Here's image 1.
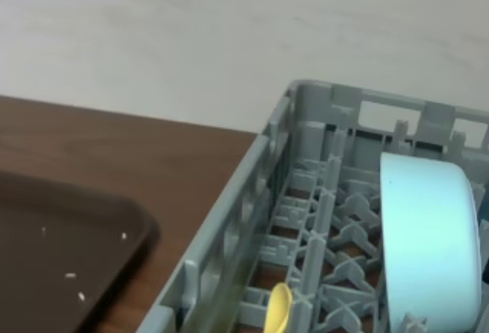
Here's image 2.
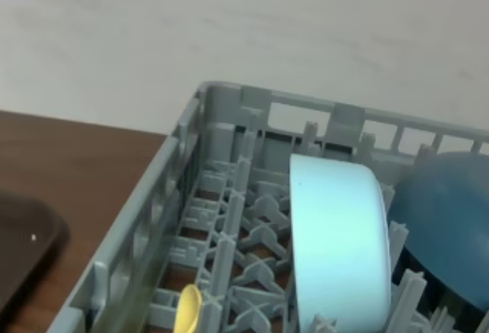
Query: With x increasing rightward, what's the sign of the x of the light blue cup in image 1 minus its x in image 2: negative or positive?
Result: positive
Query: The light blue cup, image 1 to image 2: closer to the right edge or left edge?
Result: left edge
